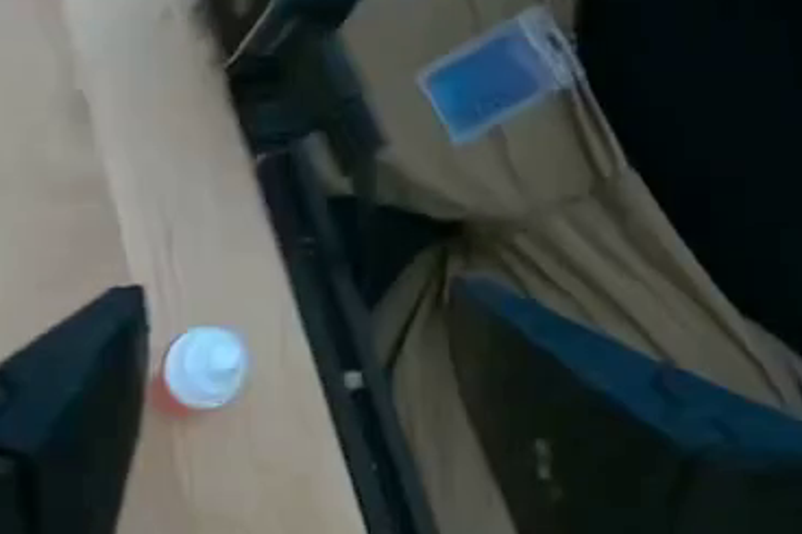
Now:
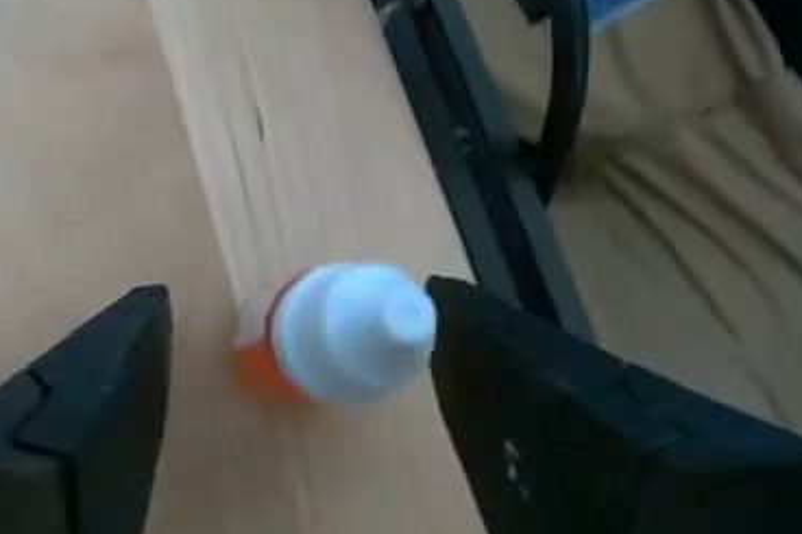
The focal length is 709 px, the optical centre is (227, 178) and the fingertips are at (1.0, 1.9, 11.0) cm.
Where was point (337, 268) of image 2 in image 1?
[199, 329]
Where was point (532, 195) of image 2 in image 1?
[349, 280]
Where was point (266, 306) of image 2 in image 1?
[163, 351]
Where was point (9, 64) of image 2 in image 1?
[9, 199]
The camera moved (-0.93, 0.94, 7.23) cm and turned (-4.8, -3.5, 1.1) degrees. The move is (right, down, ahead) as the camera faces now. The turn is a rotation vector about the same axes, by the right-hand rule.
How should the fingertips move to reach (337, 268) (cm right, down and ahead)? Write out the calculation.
Match in image 1: (199, 329)
Lens distortion: small
Without the rotation = (199, 329) rotated by (4.8, 3.5, -1.1) degrees = (245, 268)
Shift in x = 245 - 337 = -92 px
Pixels from centre = 245 - 227 = 18 px
Depth = (focal length * move right - pixels from centre * move ahead) / shift = (709 * (-0.93) - 18 * 7.23) / (-92) = (-659.37 - 130.14) / (-92) = -789.51 / (-92) = 8.6 cm
Right of the camera = (x - centre x) * depth / focal length = (337 - 227) * 8.6 / 709 = 1.3 cm
Down from the camera = (y - centre y) * depth / focal length = (268 - 178) * 8.6 / 709 = 1.1 cm
From the fingertips = (right, down, depth) - fingertips = (1.3, 1.1, 8.6) - (1.0, 1.9, 11.0) = (0.3, -0.8, -2.4) cm
Would closing now pinch that exact spot? maybe
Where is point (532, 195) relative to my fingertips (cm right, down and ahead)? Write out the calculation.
Match in image 1: (349, 280)
Lens distortion: small
Without the rotation = (349, 280) rotated by (4.8, 3.5, -1.1) degrees = (394, 218)
Shift in x = 394 - 532 = -138 px
Pixels from centre = 394 - 227 = 167 px
Depth = (focal length * move right - pixels from centre * move ahead) / shift = (709 * (-0.93) - 167 * 7.23) / (-138) = (-659.37 - 1207.41) / (-138) = -1866.78 / (-138) = 13.5 cm
Right of the camera = (x - centre x) * depth / focal length = (532 - 227) * 13.5 / 709 = 5.8 cm
Down from the camera = (y - centre y) * depth / focal length = (195 - 178) * 13.5 / 709 = 0.3 cm
From the fingertips = (right, down, depth) - fingertips = (5.8, 0.3, 13.5) - (1.0, 1.9, 11.0) = (4.8, -1.6, 2.5) cm
Would closing now pinch that exact spot? no
